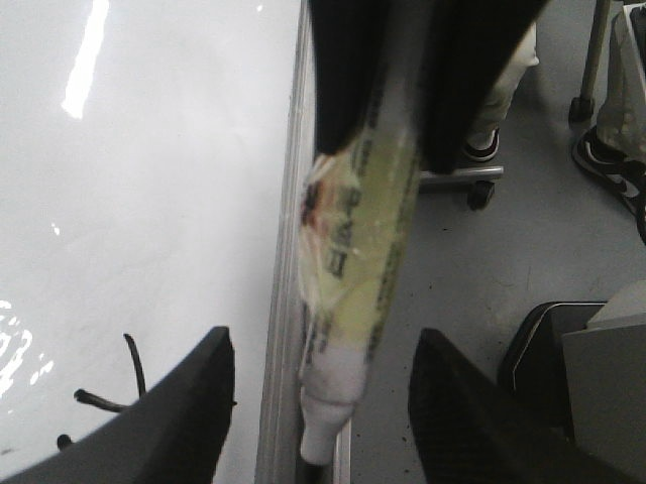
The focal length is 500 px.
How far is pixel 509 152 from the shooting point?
1201mm

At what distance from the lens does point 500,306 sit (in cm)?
104.8

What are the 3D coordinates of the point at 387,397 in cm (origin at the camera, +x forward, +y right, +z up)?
(100.5, 12.7, -35.4)

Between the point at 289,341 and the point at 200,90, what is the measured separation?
0.463ft

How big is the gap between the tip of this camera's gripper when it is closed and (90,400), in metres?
0.121

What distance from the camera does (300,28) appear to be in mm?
337

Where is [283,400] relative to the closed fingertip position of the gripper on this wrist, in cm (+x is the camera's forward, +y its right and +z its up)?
(12.7, -1.9, -5.4)

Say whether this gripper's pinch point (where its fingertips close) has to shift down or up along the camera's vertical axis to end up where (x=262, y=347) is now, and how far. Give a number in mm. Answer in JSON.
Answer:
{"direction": "down", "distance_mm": 29}

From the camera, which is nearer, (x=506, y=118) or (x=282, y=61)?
(x=282, y=61)

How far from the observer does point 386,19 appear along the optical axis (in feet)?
0.272

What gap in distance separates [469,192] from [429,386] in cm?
112.5

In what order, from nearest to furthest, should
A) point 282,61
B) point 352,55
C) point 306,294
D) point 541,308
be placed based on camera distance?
point 352,55, point 306,294, point 282,61, point 541,308

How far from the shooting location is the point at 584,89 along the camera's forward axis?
3.954 ft

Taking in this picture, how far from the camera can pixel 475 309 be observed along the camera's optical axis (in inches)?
41.56

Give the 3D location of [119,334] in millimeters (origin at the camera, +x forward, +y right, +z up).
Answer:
(206, -84, -46)

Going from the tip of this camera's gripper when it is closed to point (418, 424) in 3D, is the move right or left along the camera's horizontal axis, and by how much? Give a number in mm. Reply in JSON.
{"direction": "right", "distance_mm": 21}

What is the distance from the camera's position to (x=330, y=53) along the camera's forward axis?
84 mm

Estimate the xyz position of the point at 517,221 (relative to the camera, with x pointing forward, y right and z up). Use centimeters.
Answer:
(112.5, 43.5, 0.1)

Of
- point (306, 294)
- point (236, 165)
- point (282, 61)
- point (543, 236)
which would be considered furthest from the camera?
point (543, 236)

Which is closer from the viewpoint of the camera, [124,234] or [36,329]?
[36,329]

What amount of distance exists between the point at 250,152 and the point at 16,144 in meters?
0.113

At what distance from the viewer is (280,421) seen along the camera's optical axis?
0.784 feet

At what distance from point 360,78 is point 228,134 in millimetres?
196

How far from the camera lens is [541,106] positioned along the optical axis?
1235 mm

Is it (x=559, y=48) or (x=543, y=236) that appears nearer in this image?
(x=543, y=236)

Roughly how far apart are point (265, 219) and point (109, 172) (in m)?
0.083

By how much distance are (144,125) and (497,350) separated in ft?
3.053
